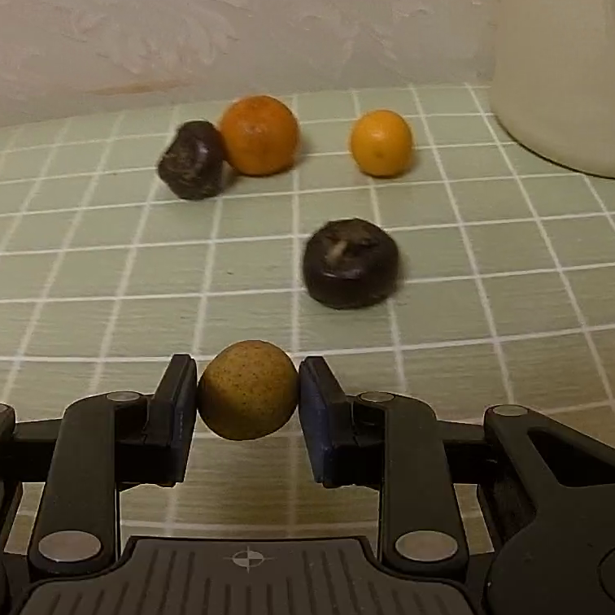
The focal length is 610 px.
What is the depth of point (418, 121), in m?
0.346
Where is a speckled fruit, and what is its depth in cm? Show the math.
Pixel: (247, 399)
Opposite edges: (248, 341), (248, 440)
Size in pixels = 440 − 341 = 99 px
Real size ≈ 2.1 cm
Distance from the camera = focal length × real size ÷ size in pixels = 610 × 2.1 ÷ 99 = 12.9 cm
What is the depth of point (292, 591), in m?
0.052
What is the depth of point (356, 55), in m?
0.398
